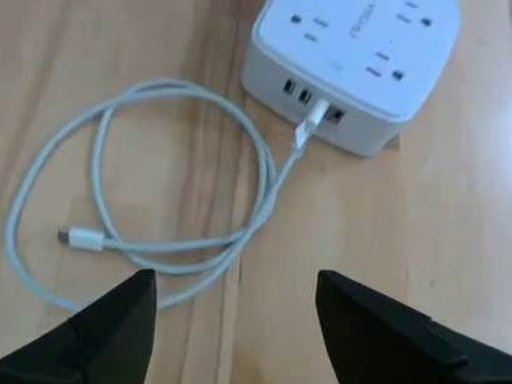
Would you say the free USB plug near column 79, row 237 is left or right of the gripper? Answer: left
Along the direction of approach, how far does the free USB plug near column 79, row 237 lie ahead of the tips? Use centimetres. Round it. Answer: 9
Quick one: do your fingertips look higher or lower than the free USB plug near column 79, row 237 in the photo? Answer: lower
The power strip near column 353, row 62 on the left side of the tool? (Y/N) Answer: N
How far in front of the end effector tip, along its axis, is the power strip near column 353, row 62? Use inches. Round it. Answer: 5
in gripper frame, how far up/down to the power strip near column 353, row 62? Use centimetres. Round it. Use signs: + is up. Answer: 6
